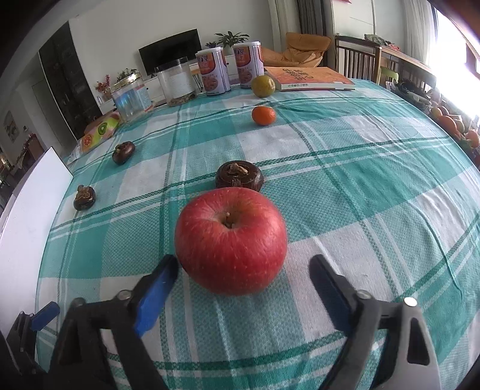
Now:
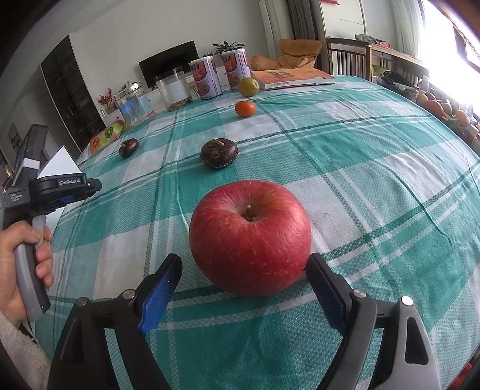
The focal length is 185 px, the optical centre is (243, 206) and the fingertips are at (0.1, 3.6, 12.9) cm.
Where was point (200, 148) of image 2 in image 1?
[213, 168]
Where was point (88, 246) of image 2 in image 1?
[84, 282]
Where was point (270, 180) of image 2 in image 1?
[304, 226]
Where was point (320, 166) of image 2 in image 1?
[358, 209]
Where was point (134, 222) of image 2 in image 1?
[137, 265]
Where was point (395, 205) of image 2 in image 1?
[424, 259]
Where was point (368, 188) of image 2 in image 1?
[403, 240]
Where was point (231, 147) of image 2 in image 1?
[256, 176]
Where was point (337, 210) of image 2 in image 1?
[374, 270]
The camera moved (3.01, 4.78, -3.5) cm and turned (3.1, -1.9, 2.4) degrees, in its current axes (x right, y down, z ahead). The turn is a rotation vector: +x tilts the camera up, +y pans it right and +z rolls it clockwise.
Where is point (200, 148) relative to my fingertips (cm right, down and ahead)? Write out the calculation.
Same point in image 1: (213, 168)
Lens distortion: small
Corrected for the turn = (213, 168) rotated by (-3.1, 1.9, -2.4) degrees = (218, 180)
Parallax in y = 180 − 148 = 32 px
Pixels from centre = 180 − 206 = -26 px
Depth = (focal length × move down − pixels from centre × move ahead) ÷ parallax = (185 × 4.78 − (-26) × (-3.5)) ÷ 32 = (884.3 − 91) ÷ 32 = 793.3 ÷ 32 = 24.8 cm
Right of the camera ≈ -6.1 cm
Down from the camera ≈ -8.2 cm
Offset = (right, down, depth) − fingertips = (-6.1, -8.2, 24.8) − (0.1, 3.6, 12.9) = (-6.2, -11.8, 11.9) cm
Would the fingertips close on that exact spot? no
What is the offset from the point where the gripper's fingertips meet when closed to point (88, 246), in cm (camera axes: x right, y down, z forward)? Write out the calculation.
Same point in image 1: (84, 282)
Lens distortion: too large to triangulate
Depth ≈ 17.0 cm
Right of the camera ≈ -19.7 cm
Down from the camera ≈ 5.1 cm
Offset = (right, down, depth) − fingertips = (-19.7, 5.1, 17.0) − (0.1, 3.6, 12.9) = (-19.8, 1.5, 4.1) cm
Would the fingertips close on that exact spot? no
